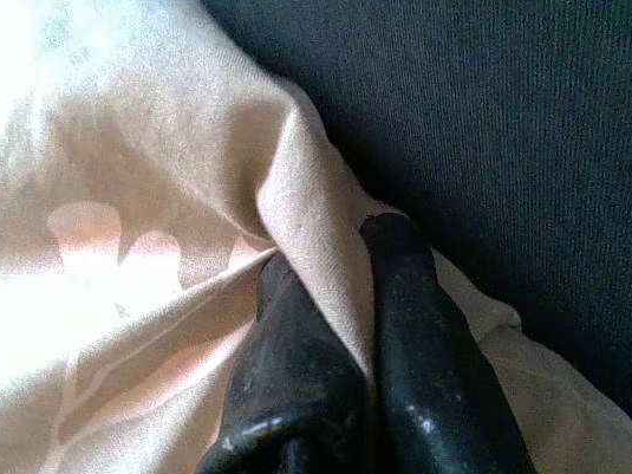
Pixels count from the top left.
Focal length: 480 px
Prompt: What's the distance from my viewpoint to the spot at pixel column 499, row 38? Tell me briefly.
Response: Close to 3.5 in.

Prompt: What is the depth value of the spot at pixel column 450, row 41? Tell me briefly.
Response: Approximately 3.6 in.

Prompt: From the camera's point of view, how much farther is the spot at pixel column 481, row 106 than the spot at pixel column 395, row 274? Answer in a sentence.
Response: That's about 1.1 in.

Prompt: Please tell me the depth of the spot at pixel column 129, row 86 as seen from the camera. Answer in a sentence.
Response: It's roughly 3.2 in from the lens.

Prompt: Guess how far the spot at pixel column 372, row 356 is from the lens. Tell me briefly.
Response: About 2.4 in from the camera.

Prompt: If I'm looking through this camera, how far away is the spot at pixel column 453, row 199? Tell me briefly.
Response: Looks like 4.1 in.

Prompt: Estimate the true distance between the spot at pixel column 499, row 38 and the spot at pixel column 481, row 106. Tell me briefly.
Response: Around 0.5 in, point to point.

